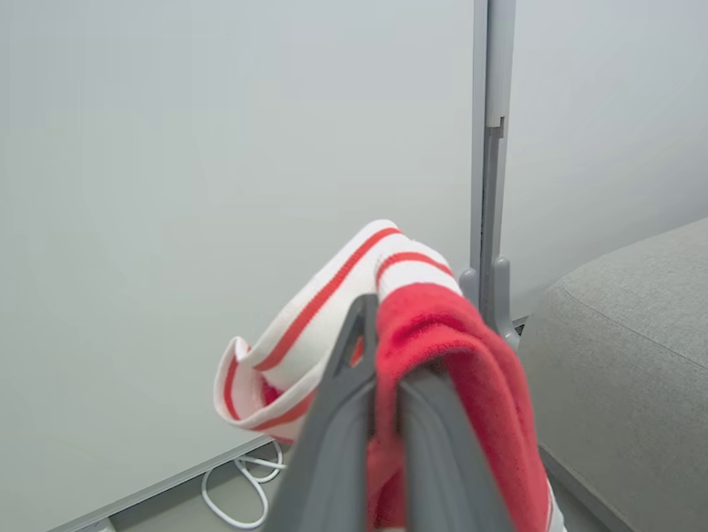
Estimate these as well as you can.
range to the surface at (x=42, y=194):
491 mm
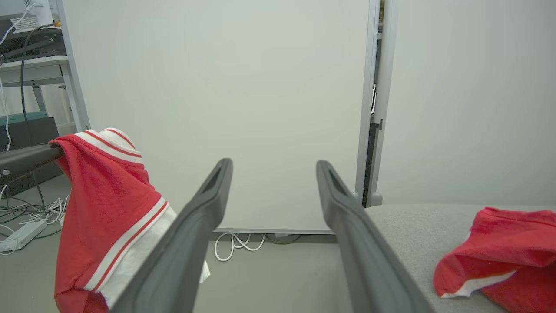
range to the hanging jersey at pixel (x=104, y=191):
220 mm
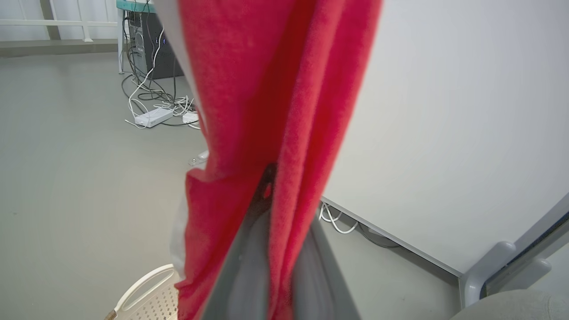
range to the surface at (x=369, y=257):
697 mm
